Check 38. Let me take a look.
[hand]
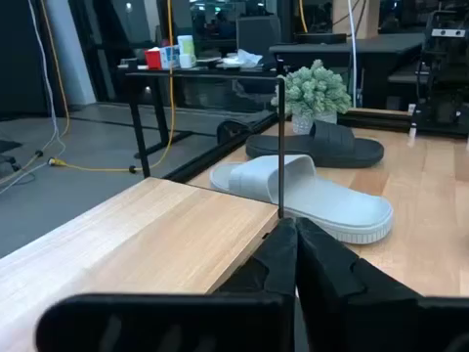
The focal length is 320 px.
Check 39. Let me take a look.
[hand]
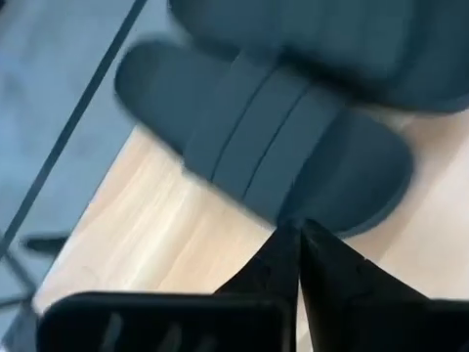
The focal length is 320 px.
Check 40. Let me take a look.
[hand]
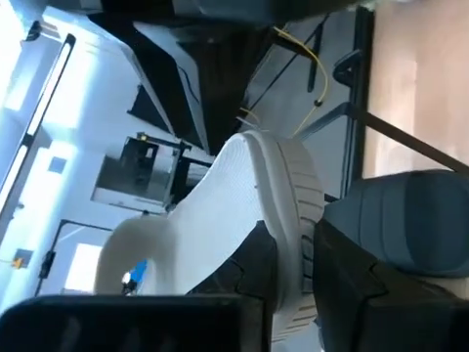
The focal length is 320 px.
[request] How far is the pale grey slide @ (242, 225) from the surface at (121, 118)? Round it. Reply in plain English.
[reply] Measured in 3D, the distance from the pale grey slide @ (242, 225) to the surface at (121, 118) is 454 centimetres.
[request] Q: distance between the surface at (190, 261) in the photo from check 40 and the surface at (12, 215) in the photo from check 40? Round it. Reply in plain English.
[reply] Taking depth into account, the surface at (190, 261) in the photo from check 40 and the surface at (12, 215) in the photo from check 40 are 485 centimetres apart.
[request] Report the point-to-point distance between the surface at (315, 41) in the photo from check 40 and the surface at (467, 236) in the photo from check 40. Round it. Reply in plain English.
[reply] Straight-line distance, the surface at (315, 41) in the photo from check 40 to the surface at (467, 236) in the photo from check 40: 367 centimetres.
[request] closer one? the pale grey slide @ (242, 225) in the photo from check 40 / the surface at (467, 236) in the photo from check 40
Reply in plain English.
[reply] From the camera's viewpoint, the closer of the pale grey slide @ (242, 225) in the photo from check 40 and the surface at (467, 236) in the photo from check 40 is the pale grey slide @ (242, 225) in the photo from check 40.
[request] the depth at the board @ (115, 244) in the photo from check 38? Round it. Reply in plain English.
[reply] The board @ (115, 244) in the photo from check 38 lies at roughly 31 centimetres from the camera.
